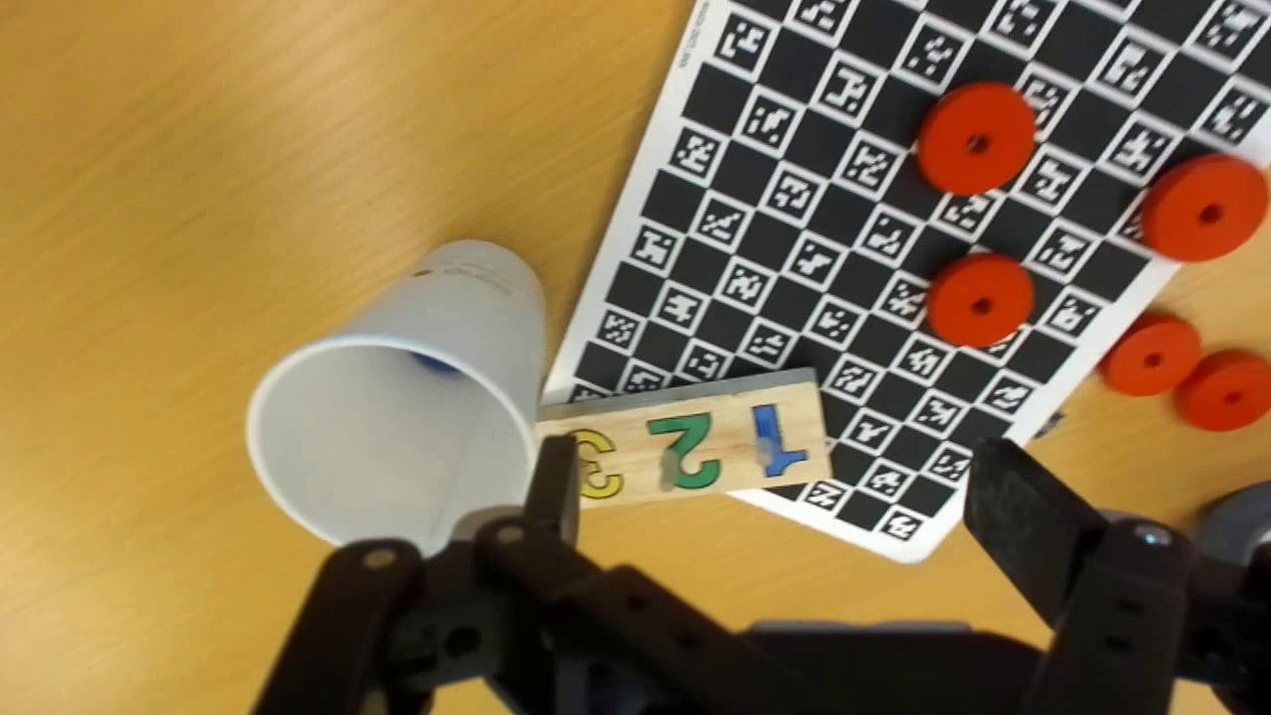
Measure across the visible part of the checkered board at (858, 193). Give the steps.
True size ≈ 19.9 cm
Edge pixels: (654, 113), (1145, 306)
Size in pixels = √((1145 - 654)² + (306 - 113)²) = 528 px
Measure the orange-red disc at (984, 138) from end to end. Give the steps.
True size ≈ 3.7 cm
Edge pixels: (917, 138), (1033, 138)
Size in pixels = 1033 - 917 = 116 px
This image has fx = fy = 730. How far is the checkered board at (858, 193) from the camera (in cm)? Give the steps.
Distance from the camera = focal length × true size / size in pixels = 730 × 19.9 / 528 = 27.5 cm
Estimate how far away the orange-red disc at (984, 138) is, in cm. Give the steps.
Distance from the camera = focal length × true size / size in pixels = 730 × 3.7 / 116 = 23.3 cm
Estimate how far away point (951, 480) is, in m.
0.326
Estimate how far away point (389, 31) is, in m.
0.259
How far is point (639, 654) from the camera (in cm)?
8.2
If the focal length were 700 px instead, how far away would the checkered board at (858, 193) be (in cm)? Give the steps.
Distance from the camera = focal length × true size / size in pixels = 700 × 19.9 / 528 = 26.4 cm
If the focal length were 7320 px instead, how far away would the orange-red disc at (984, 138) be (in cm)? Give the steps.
Distance from the camera = focal length × true size / size in pixels = 7320 × 3.7 / 116 = 233.5 cm
